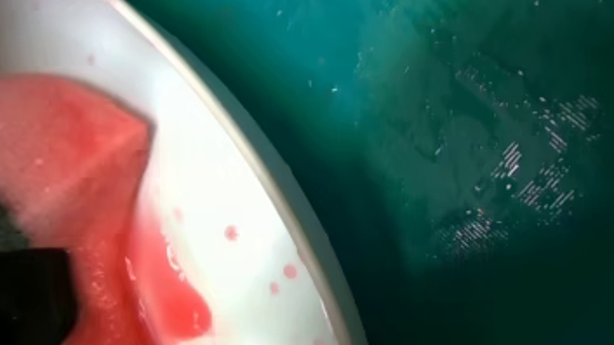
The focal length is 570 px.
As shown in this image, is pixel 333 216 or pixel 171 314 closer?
pixel 333 216

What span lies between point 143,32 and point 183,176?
0.026m

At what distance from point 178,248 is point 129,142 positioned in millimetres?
22

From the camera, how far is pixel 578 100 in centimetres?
7.6

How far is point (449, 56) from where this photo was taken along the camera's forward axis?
0.084 meters

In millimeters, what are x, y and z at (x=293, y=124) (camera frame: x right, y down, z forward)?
(-2, -8, 98)

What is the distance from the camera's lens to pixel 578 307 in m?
0.080

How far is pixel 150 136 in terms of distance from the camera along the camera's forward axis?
0.113 meters

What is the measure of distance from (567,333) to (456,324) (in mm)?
18

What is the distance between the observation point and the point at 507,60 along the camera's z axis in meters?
0.080

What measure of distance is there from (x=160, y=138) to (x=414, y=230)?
52mm

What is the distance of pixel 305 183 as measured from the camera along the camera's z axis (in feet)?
0.324

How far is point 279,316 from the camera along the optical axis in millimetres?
104

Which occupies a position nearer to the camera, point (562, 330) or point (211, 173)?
point (562, 330)

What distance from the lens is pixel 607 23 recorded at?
73mm

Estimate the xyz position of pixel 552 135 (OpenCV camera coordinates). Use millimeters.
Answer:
(36, -6, 79)

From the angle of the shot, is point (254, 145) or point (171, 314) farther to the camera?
point (171, 314)

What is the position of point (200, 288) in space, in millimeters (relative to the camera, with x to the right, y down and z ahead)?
(-21, 23, 114)

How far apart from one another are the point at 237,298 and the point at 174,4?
0.055m

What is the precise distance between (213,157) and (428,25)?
45 mm

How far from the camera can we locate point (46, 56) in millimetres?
122
